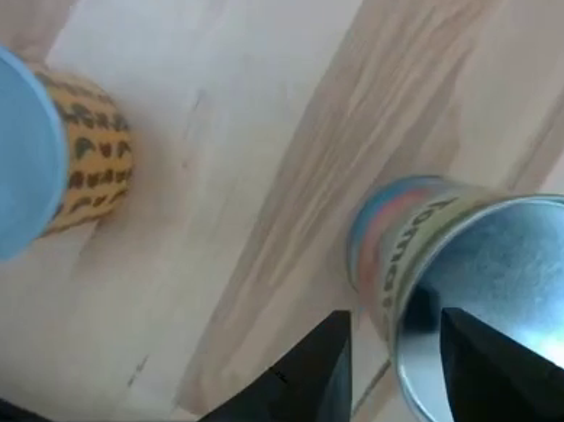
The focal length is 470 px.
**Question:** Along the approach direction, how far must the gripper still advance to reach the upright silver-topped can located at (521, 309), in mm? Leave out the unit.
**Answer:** 9

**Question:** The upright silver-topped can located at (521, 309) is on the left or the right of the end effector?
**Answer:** right

